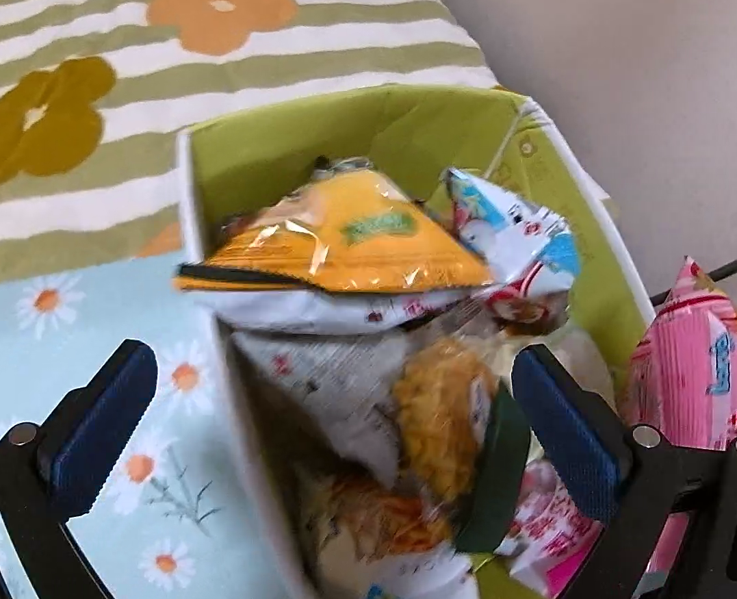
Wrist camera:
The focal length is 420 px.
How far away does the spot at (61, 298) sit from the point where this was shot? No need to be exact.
Roughly 27cm.
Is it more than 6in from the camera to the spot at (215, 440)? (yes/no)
yes
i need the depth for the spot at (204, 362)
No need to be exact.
About 28cm.
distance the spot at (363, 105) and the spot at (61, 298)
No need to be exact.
Roughly 27cm in a straight line.
